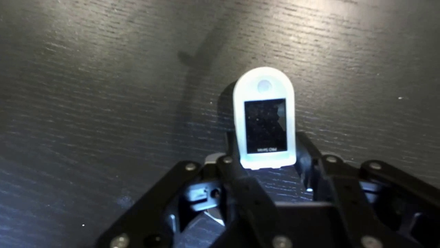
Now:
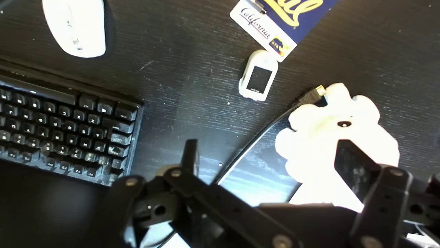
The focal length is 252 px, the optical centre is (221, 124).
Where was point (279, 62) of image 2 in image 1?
out of view
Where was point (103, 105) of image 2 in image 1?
out of view
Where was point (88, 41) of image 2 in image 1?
out of view
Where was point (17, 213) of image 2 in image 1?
out of view
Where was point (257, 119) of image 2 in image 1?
out of view
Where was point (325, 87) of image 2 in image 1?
out of view
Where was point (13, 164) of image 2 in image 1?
out of view
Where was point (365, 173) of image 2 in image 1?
on the gripper
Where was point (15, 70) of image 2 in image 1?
out of view
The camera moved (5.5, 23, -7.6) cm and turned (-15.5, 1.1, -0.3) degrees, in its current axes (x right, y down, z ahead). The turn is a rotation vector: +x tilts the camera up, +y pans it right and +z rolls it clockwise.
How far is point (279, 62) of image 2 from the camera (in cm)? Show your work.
Same point in image 1: out of view, so can't triangulate
Depth ≈ 34.2 cm
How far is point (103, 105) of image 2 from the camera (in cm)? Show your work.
Same point in image 1: out of view, so can't triangulate
Depth ≈ 33.4 cm
